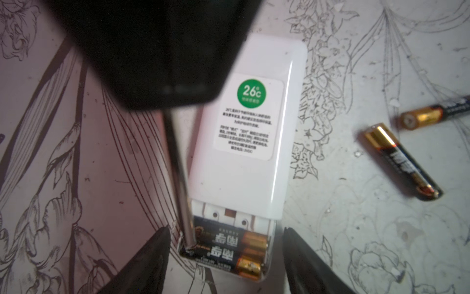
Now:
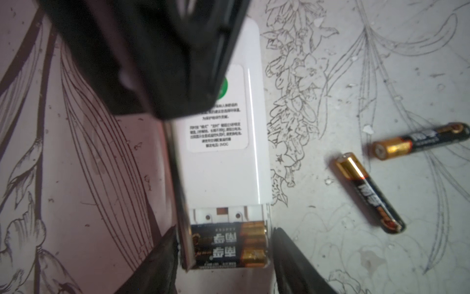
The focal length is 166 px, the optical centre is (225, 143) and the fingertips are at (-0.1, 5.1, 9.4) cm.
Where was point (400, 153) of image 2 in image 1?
[431, 121]
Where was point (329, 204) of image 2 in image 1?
[360, 176]
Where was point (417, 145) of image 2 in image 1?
[448, 112]
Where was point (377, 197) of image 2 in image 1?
[410, 163]
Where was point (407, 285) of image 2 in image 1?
[448, 256]
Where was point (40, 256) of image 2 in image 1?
[76, 233]
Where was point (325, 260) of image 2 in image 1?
[360, 232]
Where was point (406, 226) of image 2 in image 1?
[443, 192]
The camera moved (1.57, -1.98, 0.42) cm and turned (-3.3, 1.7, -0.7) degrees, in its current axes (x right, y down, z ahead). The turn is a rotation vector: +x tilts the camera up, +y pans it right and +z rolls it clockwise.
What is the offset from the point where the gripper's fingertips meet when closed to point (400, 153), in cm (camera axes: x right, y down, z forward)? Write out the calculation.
Match in image 1: (431, 121)
Lens distortion: small
Corrected for the turn = (431, 121) rotated by (3.3, -1.7, 0.7) degrees = (421, 115)
Shift in y = 115 - 153 = -38 px
Pixels from centre = 115 - 143 = -28 px
Depth = (focal length * move down - pixels from centre * move ahead) / shift = (166 * (-1.98) - (-28) * 0.42) / (-38) = (-328.68 - (-11.76)) / (-38) = -316.92 / (-38) = 8.3 cm
Right of the camera = (x - centre x) * depth / focal length = (400 - 225) * 8.3 / 166 = 8.8 cm
Down from the camera = (y - centre y) * depth / focal length = (153 - 143) * 8.3 / 166 = 0.5 cm
From the fingertips = (right, down, depth) - fingertips = (8.8, 0.5, 8.3) - (-0.1, 5.1, 9.4) = (8.9, -4.6, -1.1) cm
Is that point where the fingertips would close? no
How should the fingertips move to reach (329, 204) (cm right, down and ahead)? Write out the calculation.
Match in image 1: (360, 176)
Lens distortion: small
Corrected for the turn = (360, 176) rotated by (3.3, -1.7, 0.7) degrees = (350, 167)
Shift in y = 167 - 204 = -37 px
Pixels from centre = 167 - 143 = 24 px
Depth = (focal length * move down - pixels from centre * move ahead) / shift = (166 * (-1.98) - 24 * 0.42) / (-37) = (-328.68 - 10.08) / (-37) = -338.76 / (-37) = 9.2 cm
Right of the camera ≈ 5.8 cm
Down from the camera ≈ 3.2 cm
From the fingertips = (right, down, depth) - fingertips = (5.8, 3.2, 9.2) - (-0.1, 5.1, 9.4) = (5.9, -1.9, -0.2) cm
Is that point where the fingertips would close? no
